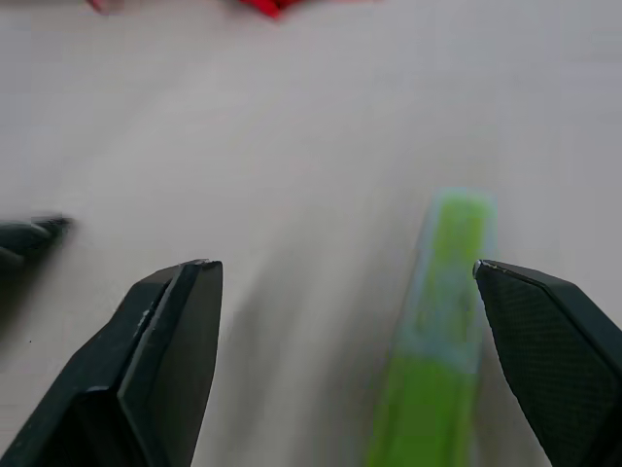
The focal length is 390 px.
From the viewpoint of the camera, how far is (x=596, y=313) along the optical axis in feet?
0.215

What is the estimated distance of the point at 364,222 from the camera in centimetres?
15.6

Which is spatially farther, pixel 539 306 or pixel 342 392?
pixel 342 392

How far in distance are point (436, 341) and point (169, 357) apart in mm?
79

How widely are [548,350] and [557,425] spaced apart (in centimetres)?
1.3

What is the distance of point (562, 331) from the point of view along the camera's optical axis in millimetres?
66

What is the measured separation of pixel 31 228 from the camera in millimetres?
171

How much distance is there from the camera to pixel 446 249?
0.133m

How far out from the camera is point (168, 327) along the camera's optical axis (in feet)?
0.206

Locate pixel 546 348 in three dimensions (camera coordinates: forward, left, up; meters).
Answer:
(0.070, -0.044, -0.021)

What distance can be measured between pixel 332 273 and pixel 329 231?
0.069 feet

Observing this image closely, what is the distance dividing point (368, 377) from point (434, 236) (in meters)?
0.055

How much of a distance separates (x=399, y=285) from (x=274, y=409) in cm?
5.8

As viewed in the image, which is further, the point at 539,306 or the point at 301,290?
the point at 301,290

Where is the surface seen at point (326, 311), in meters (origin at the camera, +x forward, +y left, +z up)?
(0.131, -0.007, -0.027)

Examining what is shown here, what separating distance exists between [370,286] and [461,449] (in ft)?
0.187

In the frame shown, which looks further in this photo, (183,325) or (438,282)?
(438,282)

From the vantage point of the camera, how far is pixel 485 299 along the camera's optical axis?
9.5 centimetres

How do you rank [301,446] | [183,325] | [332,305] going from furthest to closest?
[332,305] → [301,446] → [183,325]

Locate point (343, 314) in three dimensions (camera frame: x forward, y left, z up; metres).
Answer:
(0.130, -0.012, -0.027)

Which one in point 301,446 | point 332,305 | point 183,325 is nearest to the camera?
point 183,325

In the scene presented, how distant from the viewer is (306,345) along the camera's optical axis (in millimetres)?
124

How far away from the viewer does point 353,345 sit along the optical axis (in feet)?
0.400
